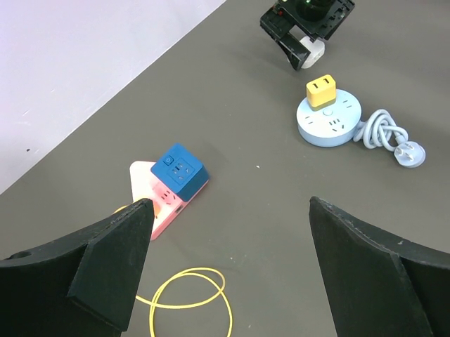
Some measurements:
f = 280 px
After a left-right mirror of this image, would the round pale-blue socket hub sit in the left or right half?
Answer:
left
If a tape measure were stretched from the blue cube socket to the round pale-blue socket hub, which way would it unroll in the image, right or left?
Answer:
right
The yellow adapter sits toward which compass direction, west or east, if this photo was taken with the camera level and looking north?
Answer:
east
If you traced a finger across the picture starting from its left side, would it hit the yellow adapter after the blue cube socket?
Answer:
yes
